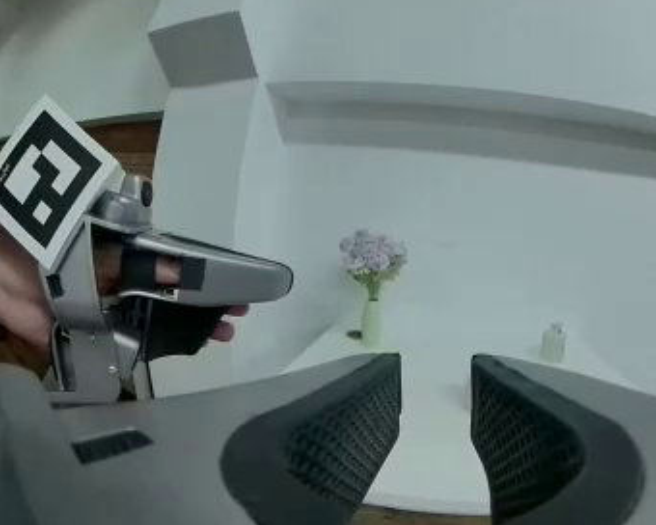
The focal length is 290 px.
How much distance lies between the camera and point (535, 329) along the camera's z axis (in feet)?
2.466

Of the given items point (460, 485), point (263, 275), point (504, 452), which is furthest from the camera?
point (460, 485)

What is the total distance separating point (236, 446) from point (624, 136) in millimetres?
1159

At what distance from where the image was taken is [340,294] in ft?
3.239

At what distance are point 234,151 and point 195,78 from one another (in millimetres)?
359

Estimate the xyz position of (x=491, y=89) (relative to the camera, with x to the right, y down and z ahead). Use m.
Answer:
(0.409, -0.463, 0.604)

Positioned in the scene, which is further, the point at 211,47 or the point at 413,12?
the point at 211,47

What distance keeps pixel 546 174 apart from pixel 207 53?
1.165 metres

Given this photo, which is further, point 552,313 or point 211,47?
point 211,47

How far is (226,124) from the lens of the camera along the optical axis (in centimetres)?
89.5

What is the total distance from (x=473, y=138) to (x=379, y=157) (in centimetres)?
31.4

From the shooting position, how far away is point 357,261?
0.681 metres

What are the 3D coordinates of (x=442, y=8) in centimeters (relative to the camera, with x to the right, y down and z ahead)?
(28.2, -74.7, 61.8)

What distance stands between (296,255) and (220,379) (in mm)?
482

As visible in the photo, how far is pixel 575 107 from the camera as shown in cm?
53.9

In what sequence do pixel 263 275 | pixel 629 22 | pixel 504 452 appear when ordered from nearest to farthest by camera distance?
1. pixel 504 452
2. pixel 263 275
3. pixel 629 22

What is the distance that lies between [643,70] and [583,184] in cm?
41.9

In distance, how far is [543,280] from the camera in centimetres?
72.9

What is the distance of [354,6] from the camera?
2.376 feet

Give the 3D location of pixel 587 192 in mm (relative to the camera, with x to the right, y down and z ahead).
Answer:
(784, -201, 640)

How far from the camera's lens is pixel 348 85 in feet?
2.574

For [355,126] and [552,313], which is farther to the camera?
[355,126]

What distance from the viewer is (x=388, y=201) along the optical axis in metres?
0.897
